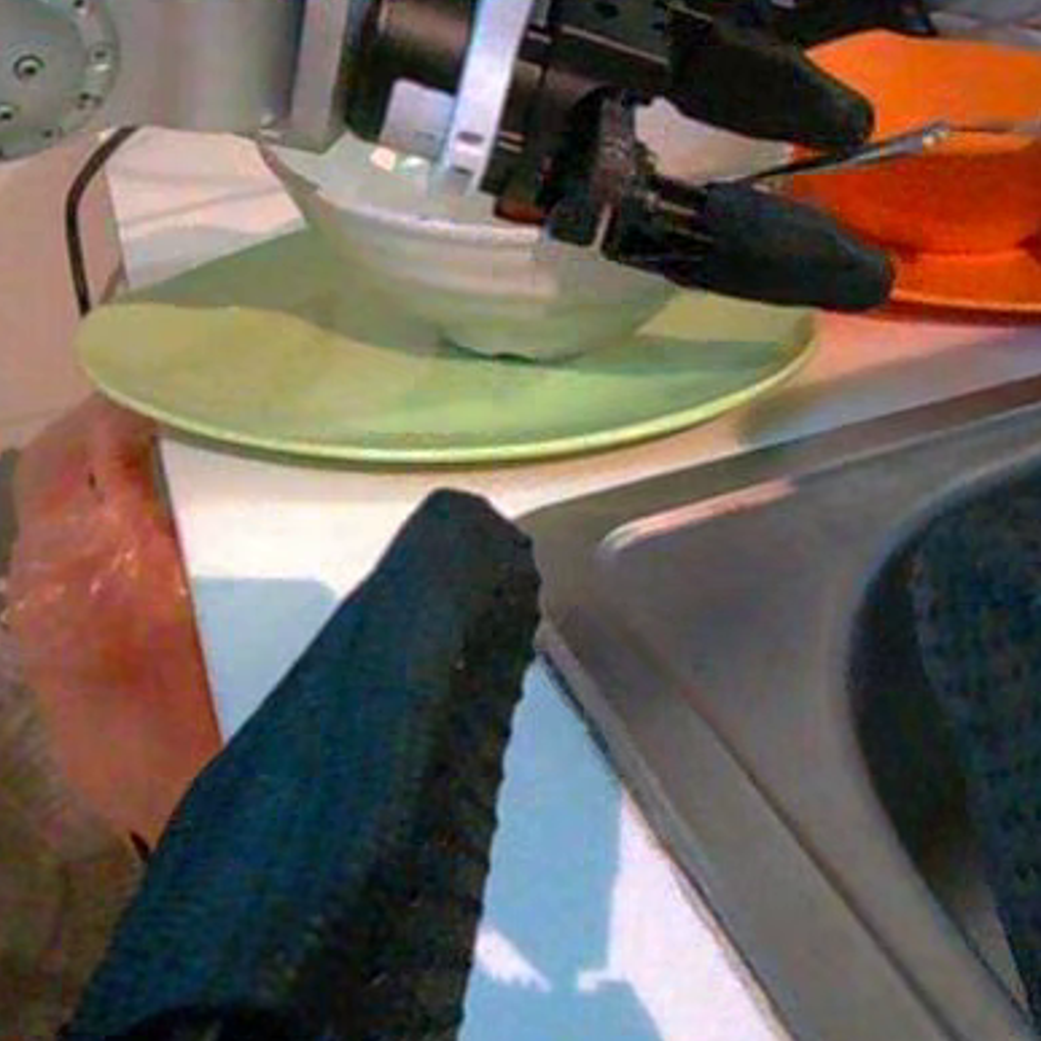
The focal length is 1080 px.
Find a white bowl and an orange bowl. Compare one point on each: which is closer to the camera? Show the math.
White bowl: pixel (507, 289), depth ≈ 29.8 cm
Orange bowl: pixel (983, 192), depth ≈ 38.7 cm
Compare the depths: 29.8 < 38.7
Closer to the camera: white bowl
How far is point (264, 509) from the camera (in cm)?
29.8
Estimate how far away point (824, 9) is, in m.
0.71
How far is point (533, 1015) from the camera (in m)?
0.17
